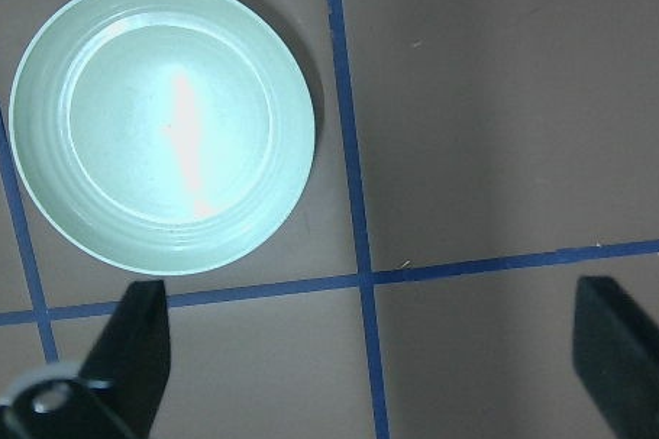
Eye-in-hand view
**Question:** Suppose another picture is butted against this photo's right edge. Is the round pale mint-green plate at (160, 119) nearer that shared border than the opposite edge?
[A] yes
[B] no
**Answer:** [B] no

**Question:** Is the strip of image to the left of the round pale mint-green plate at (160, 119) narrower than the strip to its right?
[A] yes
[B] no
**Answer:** [A] yes

